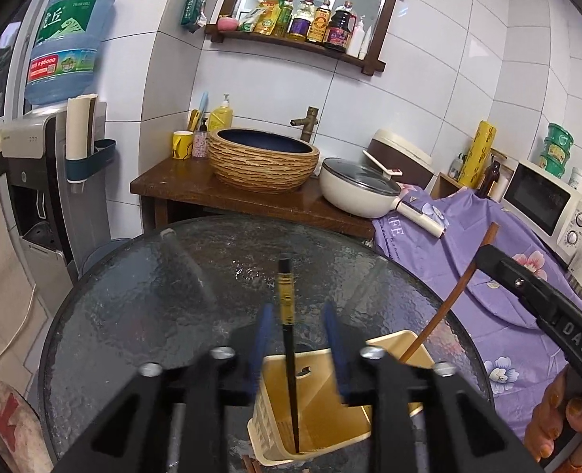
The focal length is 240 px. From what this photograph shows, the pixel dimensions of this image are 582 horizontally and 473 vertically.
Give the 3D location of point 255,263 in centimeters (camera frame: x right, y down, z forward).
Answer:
(-7.0, 5.2, 47.1)

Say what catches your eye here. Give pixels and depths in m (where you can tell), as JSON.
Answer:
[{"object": "black chopstick", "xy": [289, 358]}, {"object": "yellow utensil holder", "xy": [319, 409], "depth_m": 0.186}, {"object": "brown chopstick", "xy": [452, 296]}]

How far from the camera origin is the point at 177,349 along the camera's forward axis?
0.906ft

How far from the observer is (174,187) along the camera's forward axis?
667 mm

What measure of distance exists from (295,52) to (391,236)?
852 mm

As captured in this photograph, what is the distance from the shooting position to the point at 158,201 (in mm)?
693

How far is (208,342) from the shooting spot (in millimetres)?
301

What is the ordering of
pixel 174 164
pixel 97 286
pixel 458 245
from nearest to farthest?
pixel 97 286, pixel 458 245, pixel 174 164

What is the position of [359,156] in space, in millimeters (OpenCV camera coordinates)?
(320, -381, 1075)

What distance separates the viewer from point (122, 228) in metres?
0.79

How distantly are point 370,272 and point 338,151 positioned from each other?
0.71 metres

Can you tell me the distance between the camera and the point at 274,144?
945 mm

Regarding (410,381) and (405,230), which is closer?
(410,381)

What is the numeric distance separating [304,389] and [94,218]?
2.949ft

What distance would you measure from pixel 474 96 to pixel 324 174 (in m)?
1.03

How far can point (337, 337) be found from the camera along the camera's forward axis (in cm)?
8.8

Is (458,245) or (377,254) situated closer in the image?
(377,254)

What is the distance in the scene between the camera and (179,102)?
80.6 cm
